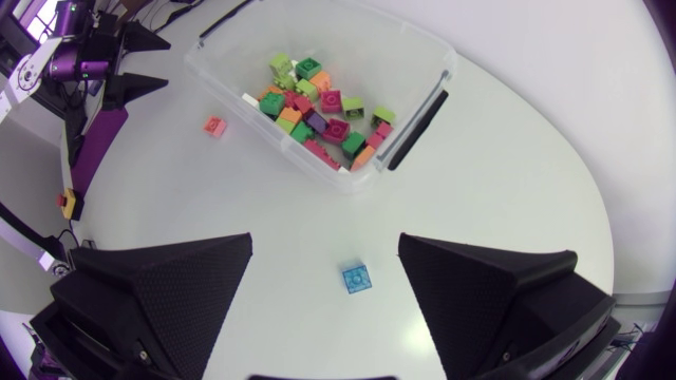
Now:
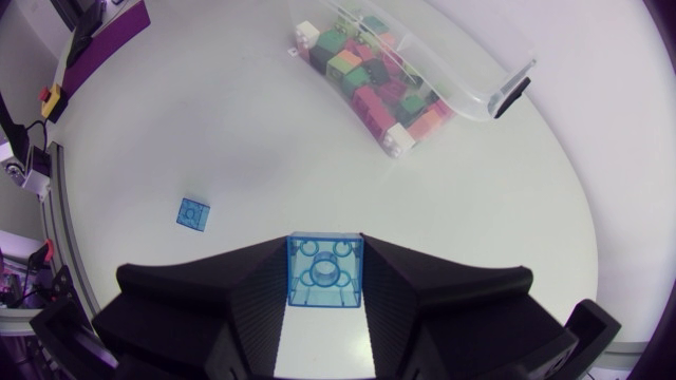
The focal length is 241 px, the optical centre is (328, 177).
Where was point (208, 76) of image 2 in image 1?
[188, 161]
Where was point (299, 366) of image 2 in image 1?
[313, 374]
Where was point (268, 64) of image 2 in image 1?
[231, 138]
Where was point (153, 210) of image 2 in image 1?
hidden
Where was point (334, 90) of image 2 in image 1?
hidden
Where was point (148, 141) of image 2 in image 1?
[161, 227]
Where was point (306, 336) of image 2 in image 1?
[312, 350]
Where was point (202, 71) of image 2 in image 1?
[182, 157]
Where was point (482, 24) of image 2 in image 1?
[421, 15]
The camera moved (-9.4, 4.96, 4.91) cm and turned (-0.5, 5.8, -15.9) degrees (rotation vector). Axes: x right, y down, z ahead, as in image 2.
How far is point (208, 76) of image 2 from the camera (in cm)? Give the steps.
Same point in image 1: (188, 161)
Lens distortion: too large to triangulate
Depth by eye ≈ 32.1 cm
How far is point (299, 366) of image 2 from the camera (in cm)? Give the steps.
Same point in image 1: (313, 374)
Lens distortion: too large to triangulate
Depth by eye ≈ 21.5 cm
